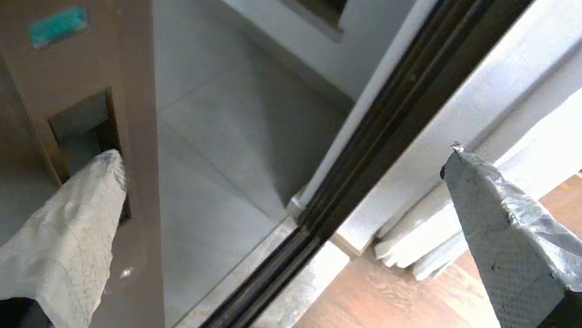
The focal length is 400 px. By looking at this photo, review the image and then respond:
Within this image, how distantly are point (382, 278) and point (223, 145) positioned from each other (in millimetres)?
688

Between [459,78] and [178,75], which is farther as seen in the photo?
[178,75]

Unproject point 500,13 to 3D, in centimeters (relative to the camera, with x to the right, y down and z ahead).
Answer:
(30.0, -21.7, 61.8)

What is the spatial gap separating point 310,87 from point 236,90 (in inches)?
12.18

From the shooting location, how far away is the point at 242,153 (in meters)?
1.405

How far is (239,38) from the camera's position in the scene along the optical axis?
1.685 meters

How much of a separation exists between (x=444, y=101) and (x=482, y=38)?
135 mm

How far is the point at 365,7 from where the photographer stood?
1324 mm

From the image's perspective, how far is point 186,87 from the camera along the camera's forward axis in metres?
1.480

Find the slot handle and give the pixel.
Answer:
(80, 123)

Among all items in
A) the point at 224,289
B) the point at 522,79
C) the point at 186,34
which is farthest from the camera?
the point at 186,34

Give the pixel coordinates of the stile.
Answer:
(103, 49)

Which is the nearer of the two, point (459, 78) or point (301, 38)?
point (459, 78)

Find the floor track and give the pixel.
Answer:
[252, 304]

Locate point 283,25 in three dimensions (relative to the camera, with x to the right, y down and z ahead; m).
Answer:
(-0.036, -0.535, 1.582)

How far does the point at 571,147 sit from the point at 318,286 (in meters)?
0.746

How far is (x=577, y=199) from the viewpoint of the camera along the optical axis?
1.381 m

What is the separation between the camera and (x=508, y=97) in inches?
27.67

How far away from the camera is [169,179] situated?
4.169 feet

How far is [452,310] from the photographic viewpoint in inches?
50.95
